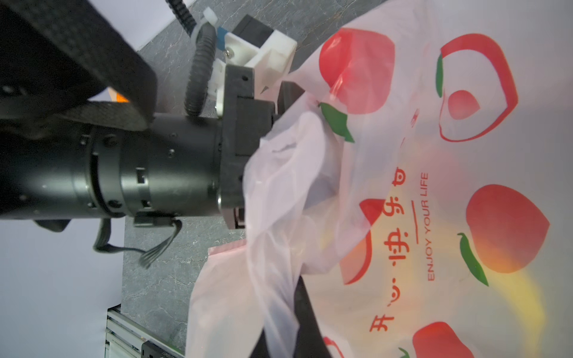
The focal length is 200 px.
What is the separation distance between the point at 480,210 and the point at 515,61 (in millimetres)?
111

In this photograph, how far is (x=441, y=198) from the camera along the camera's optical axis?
0.173 meters

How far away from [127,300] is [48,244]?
223mm

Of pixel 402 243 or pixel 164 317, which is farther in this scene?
pixel 164 317

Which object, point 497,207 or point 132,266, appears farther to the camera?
point 132,266

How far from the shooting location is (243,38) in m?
0.129

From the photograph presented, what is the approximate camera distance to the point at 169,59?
493 millimetres

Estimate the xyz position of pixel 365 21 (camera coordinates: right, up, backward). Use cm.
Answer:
(4.1, 7.5, -10.4)

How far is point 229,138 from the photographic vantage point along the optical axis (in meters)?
0.085

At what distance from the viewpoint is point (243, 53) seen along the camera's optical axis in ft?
0.426

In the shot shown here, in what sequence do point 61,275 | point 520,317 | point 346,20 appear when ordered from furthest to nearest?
point 61,275, point 346,20, point 520,317

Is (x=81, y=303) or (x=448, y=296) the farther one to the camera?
(x=81, y=303)

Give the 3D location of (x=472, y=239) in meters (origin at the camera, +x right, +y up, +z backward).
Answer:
(0.151, -0.048, -0.162)

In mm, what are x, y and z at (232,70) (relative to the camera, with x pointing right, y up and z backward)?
(-27, 50, -101)

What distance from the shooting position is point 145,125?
8.5 centimetres

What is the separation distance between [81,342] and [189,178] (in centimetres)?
77.9

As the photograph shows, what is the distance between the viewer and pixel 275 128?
3.40 inches

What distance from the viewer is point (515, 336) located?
5.78 inches

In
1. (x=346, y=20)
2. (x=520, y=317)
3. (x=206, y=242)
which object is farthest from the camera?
(x=206, y=242)

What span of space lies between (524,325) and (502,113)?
152mm

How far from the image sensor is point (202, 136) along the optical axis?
9.3 cm

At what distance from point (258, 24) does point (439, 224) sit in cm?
20.2

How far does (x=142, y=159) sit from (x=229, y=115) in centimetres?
4.2
